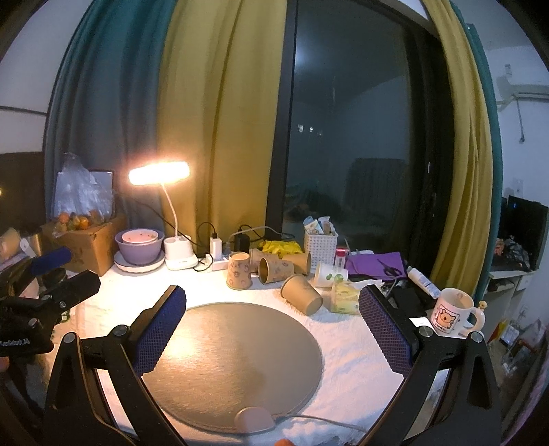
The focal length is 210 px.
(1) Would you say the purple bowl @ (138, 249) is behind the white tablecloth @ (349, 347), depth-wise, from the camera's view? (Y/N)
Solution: Y
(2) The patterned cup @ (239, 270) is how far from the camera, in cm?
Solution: 52.1cm
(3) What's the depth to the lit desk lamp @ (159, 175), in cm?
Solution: 45.3cm
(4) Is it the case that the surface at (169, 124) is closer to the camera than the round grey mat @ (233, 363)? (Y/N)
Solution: N
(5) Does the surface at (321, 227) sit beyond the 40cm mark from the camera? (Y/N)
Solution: Y
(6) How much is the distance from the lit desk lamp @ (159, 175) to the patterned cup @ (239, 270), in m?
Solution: 0.311m
